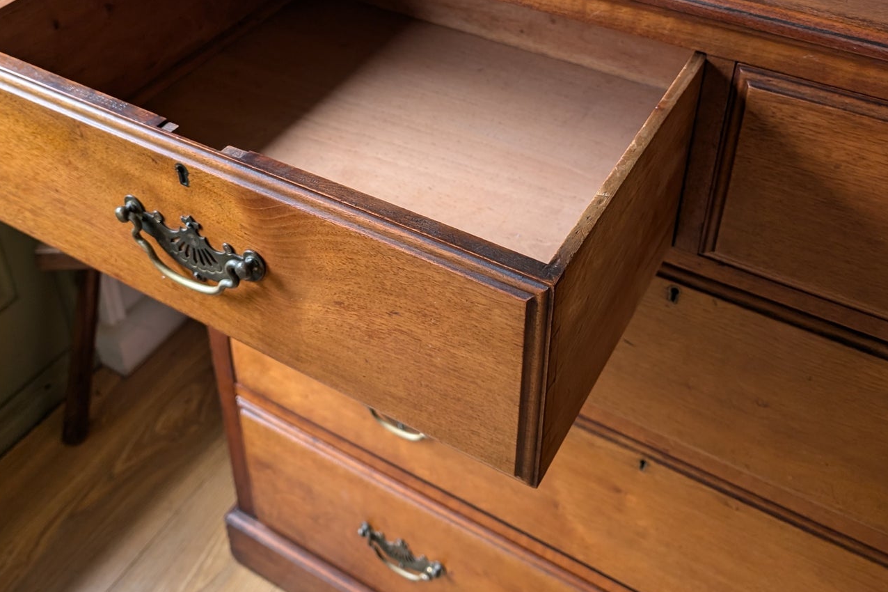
Please tell me the depth of the point at (493, 283) as seen from the camera. (in mm) Answer in JSON.
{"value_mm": 924}
Between the point at (566, 135) and the wooden chair leg at (81, 359), which is further from where the shot was taken? Answer in JSON.
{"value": "wooden chair leg at (81, 359)"}
the point at (809, 5) or the point at (398, 34) nearer to camera
Answer in JSON.
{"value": "point at (809, 5)"}
Roughly how far is the wooden chair leg at (81, 359) from the point at (809, 5) in the actual scene in mm? Answer in JSON.
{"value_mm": 981}
How far is the point at (566, 135) to the point at (493, 283) in mm? Answer in JSON.
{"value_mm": 293}
